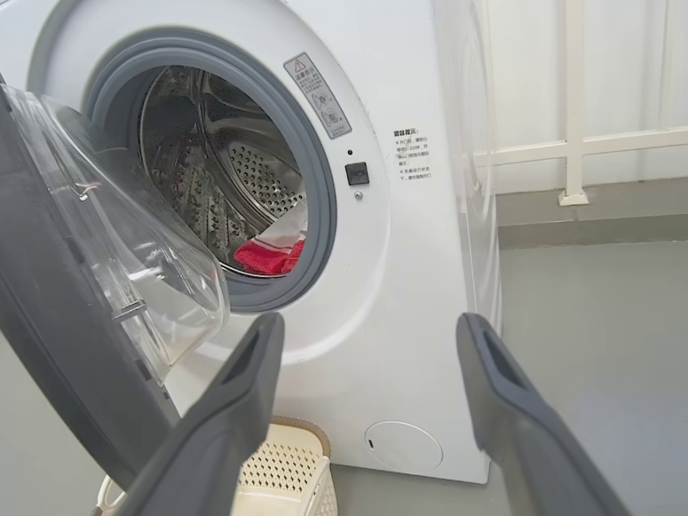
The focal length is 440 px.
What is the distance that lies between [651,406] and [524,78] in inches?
28.28

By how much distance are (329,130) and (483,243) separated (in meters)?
0.26

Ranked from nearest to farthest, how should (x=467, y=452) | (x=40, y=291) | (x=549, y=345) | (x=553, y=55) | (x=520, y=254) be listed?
(x=40, y=291) < (x=467, y=452) < (x=549, y=345) < (x=553, y=55) < (x=520, y=254)

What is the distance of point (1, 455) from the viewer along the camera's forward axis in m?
0.84

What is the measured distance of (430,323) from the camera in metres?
0.44

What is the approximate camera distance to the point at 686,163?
3.433 feet

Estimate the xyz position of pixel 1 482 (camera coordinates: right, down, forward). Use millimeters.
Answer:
(-625, 410, 773)

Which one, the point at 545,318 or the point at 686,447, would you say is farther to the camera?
the point at 545,318

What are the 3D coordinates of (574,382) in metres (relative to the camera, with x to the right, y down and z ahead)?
(0.373, 0.202, 0.681)

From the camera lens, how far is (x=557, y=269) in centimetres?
98.4

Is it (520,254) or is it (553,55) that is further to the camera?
(520,254)

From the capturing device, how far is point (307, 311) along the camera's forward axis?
520mm

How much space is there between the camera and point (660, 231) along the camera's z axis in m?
1.02

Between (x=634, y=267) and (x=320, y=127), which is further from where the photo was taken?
(x=634, y=267)

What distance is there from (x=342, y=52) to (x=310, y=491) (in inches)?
16.90

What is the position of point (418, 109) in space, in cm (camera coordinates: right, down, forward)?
(6.1, -12.0, 34.6)

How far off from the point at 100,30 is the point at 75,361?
0.37 metres

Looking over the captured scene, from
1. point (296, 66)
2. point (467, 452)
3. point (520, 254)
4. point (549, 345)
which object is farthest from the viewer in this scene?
point (520, 254)

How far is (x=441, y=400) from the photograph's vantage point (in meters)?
0.49

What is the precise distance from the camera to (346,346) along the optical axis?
1.637ft

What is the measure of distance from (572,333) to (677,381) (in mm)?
182

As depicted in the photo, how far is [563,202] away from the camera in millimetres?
1023

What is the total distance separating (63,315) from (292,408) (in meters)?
0.43
